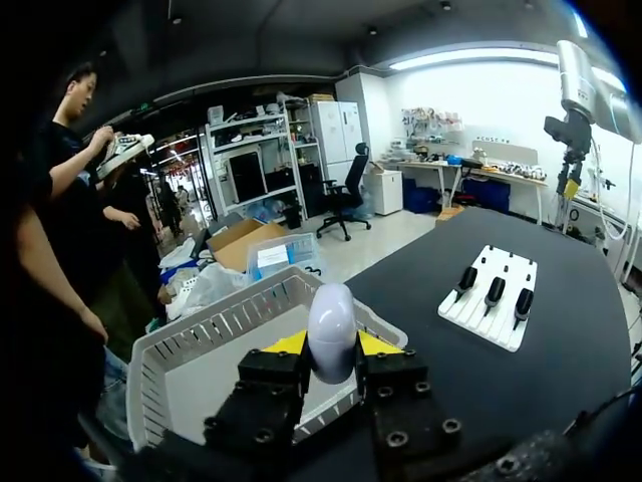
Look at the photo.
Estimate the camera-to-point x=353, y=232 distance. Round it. I'd estimate 9 ft.
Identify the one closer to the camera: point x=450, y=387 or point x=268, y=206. Point x=450, y=387 is nearer.
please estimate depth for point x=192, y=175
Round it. It's roughly 11 ft from the lens.
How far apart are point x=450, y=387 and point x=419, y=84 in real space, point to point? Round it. About 13 ft, straight-line.
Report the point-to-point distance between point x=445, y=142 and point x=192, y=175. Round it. Best guess: 15 ft.
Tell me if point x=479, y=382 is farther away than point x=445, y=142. No
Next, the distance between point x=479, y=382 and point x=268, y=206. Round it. Approximately 10 ft.
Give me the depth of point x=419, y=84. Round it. Depth: 8 ft.
